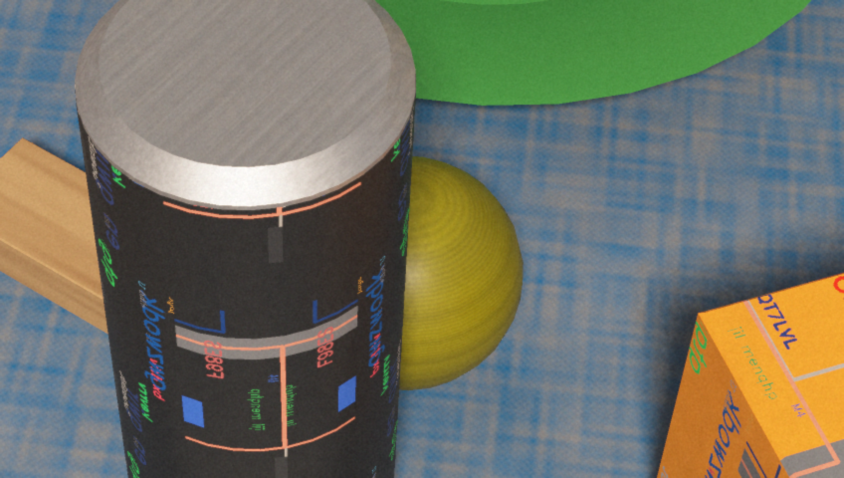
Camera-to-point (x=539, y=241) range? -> 18.0 in
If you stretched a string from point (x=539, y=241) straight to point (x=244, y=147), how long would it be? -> 6.8 in
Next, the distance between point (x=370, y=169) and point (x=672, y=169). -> 7.4 in
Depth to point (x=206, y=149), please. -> 11.5 in
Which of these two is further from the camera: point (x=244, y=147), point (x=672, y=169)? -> point (x=672, y=169)
